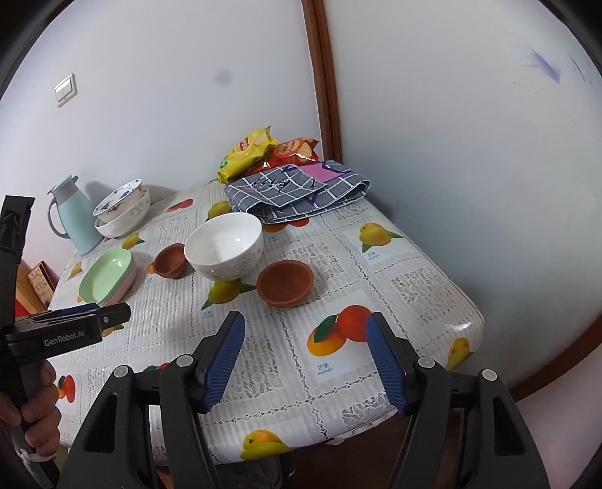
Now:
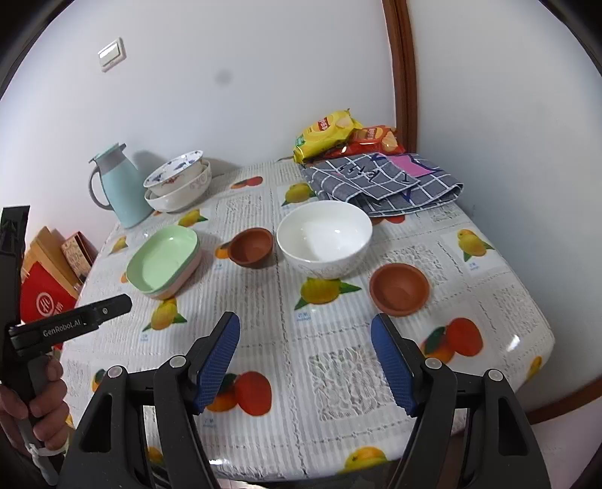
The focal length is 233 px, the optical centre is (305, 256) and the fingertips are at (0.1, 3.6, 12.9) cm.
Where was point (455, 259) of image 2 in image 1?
[352, 251]
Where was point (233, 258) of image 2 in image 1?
[157, 271]
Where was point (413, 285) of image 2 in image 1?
[299, 278]
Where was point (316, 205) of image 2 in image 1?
[220, 218]
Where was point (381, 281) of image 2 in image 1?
[268, 277]
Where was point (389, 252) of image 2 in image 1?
[287, 253]
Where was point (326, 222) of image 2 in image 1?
[228, 232]
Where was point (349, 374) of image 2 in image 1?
[242, 362]
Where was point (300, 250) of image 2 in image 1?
[207, 259]
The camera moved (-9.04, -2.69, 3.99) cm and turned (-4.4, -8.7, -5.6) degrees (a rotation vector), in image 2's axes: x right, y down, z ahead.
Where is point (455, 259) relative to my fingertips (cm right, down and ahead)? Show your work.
In image 1: (352, 251)
Lens distortion: too large to triangulate
Estimated depth ≈ 28.2 cm
Right of the camera ≈ 21.3 cm
Down from the camera ≈ 0.4 cm
Offset = (right, down, depth) − fingertips = (21.3, 0.4, 28.2) − (0.1, 3.6, 12.9) = (21.2, -3.2, 15.3) cm
Between the fingers? no
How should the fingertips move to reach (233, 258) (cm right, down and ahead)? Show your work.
In image 1: (157, 271)
Lens distortion: too large to triangulate
Estimated depth ≈ 32.4 cm
Right of the camera ≈ -10.4 cm
Down from the camera ≈ 0.3 cm
Offset = (right, down, depth) − fingertips = (-10.4, 0.3, 32.4) − (0.1, 3.6, 12.9) = (-10.5, -3.3, 19.5) cm
Between the fingers? no
